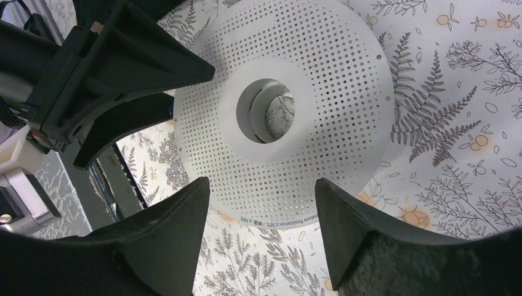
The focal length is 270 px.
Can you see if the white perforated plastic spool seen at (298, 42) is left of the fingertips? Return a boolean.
false
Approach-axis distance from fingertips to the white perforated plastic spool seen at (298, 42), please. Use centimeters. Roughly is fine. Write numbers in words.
twelve centimetres
